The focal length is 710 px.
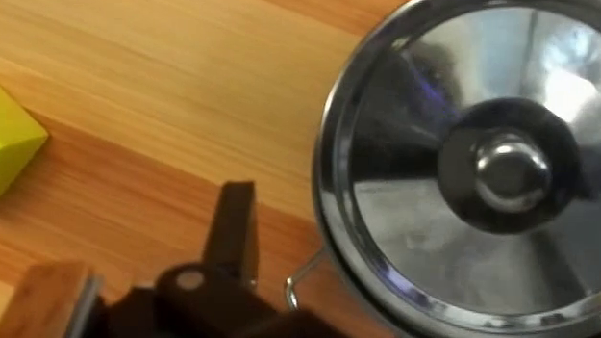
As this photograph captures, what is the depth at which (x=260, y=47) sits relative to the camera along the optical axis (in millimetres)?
225

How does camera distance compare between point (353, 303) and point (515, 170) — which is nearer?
point (515, 170)

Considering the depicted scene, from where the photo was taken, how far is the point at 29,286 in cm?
11.2

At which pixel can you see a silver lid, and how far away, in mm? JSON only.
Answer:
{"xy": [435, 259], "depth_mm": 210}

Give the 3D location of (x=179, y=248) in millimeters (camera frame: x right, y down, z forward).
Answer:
(-41, 27, 243)

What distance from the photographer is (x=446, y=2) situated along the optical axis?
0.631 ft

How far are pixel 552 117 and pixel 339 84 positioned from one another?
6.1cm

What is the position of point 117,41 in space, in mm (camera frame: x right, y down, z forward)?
(-59, -41, 231)

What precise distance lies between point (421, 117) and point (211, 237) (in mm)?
91

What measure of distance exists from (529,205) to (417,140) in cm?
3.7

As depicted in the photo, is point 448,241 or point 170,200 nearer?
point 448,241

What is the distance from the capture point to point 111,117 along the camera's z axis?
0.778ft

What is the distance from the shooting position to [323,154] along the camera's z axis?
0.206 metres

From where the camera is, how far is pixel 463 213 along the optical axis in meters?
0.207

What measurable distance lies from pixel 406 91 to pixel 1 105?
129 mm

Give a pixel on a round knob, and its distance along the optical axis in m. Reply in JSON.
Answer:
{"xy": [513, 172], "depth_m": 0.201}

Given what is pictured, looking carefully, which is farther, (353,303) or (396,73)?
(353,303)

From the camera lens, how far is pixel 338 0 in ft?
0.714

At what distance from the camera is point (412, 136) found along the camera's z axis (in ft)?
0.673
